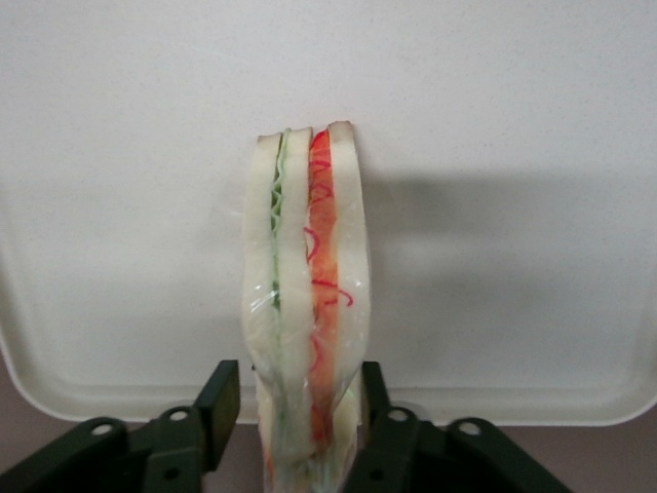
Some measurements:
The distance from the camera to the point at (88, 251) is 22 centimetres.
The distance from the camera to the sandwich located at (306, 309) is 14 centimetres.
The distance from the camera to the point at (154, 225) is 21 centimetres.
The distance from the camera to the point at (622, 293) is 22 centimetres.
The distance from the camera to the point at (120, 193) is 21 centimetres.
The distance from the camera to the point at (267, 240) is 15 centimetres.
